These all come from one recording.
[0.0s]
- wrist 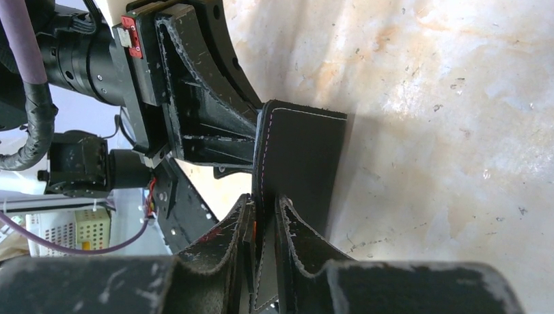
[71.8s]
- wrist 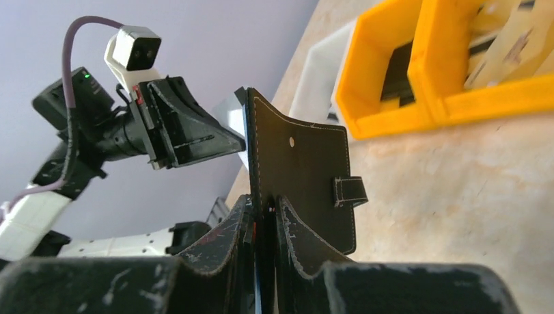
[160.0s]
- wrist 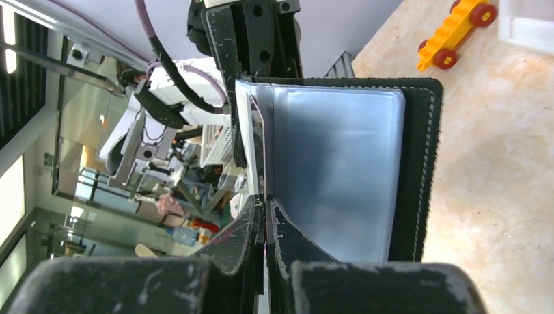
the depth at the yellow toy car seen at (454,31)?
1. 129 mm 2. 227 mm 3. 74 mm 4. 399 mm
4. 399 mm
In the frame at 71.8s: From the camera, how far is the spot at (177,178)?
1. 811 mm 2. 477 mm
1. 811 mm
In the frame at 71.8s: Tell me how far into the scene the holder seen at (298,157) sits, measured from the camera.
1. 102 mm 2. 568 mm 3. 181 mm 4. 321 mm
3. 181 mm
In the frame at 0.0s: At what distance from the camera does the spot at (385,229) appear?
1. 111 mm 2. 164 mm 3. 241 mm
2. 164 mm
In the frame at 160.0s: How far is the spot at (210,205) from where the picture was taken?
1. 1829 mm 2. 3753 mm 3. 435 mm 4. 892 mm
2. 3753 mm
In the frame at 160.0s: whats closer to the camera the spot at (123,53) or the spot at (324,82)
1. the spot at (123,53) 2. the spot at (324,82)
2. the spot at (324,82)
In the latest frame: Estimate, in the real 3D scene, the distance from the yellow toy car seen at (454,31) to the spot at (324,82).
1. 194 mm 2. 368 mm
2. 368 mm
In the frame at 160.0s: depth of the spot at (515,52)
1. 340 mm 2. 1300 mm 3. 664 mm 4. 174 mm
1. 340 mm
